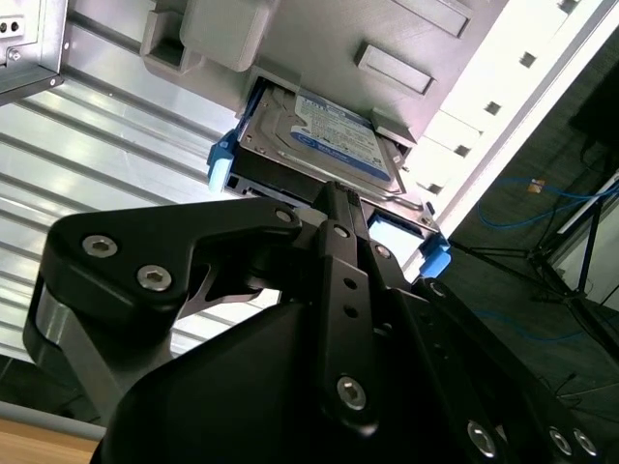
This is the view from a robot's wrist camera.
How far is the disk near (328, 135) from where the picture was taken?

215 millimeters, roughly.

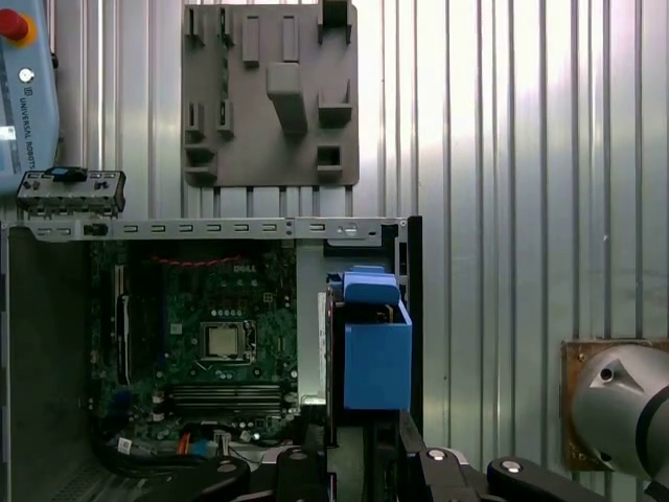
How far is the motherboard near (210, 335) from where the picture was taken?

476 millimeters, roughly.

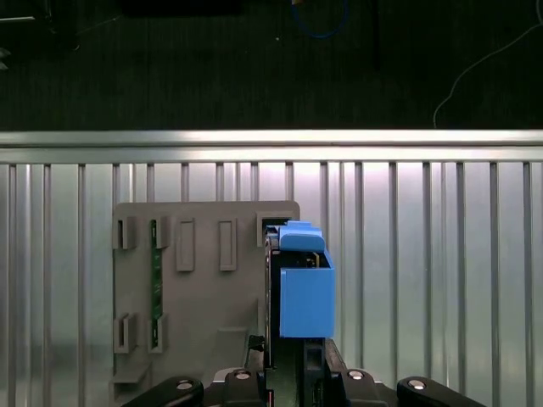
How far is the disk near (305, 287) from where the picture was taken?

117 millimeters, roughly.

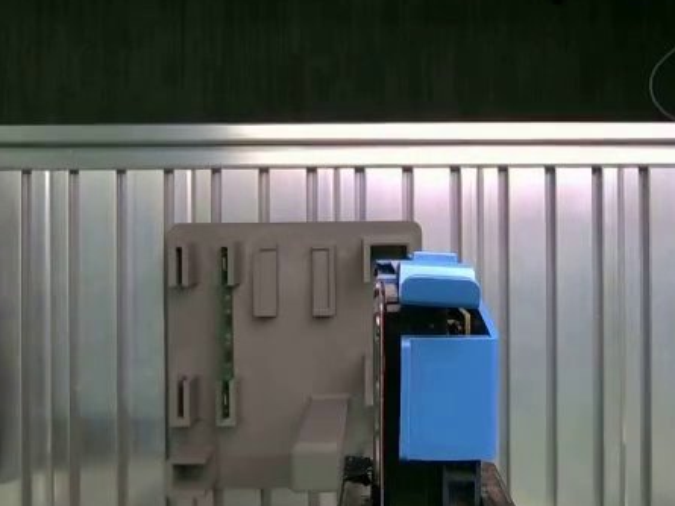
How far is the grey slotted fixture near (281, 361) from where the picture was taken?

497 millimeters, roughly.

